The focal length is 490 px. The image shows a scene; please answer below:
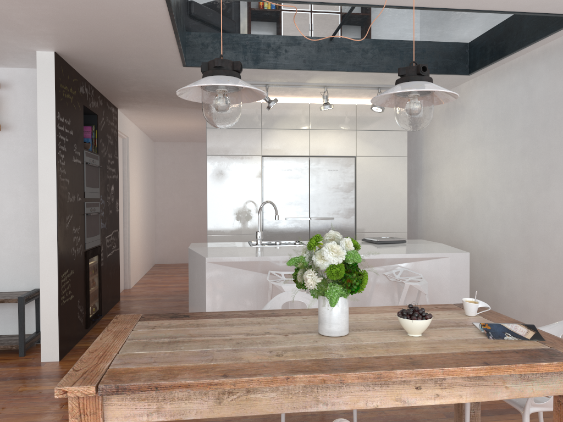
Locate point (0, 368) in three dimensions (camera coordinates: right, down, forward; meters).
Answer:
(-2.19, 1.23, 3.81)

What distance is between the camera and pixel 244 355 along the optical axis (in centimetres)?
180

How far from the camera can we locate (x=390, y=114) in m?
5.85

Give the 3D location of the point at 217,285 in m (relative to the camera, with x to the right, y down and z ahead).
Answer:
(-0.49, 0.57, 3.74)

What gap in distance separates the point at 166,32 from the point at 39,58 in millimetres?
1193

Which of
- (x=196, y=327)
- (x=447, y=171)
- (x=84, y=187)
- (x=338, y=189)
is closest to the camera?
(x=196, y=327)

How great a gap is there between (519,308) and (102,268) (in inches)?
167

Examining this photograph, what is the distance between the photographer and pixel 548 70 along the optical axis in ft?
12.3

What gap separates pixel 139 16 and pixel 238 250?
6.24 ft

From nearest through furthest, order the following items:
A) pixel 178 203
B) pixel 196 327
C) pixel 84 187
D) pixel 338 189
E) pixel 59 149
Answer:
pixel 196 327
pixel 59 149
pixel 84 187
pixel 338 189
pixel 178 203

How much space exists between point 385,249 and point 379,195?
6.06 ft

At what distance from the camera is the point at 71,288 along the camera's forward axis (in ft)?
14.1

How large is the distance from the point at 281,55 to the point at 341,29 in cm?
58

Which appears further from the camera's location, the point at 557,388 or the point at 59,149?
the point at 59,149

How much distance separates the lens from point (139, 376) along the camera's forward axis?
1586 mm

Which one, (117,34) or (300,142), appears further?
(300,142)

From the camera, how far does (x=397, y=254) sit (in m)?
3.90

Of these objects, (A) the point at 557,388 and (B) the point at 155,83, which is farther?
(B) the point at 155,83

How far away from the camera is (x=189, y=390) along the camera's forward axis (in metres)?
1.55

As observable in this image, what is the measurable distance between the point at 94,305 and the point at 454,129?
4.24 meters

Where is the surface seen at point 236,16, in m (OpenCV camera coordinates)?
(-0.37, -1.59, 3.98)

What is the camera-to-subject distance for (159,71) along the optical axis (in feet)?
14.8

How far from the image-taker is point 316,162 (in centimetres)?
576
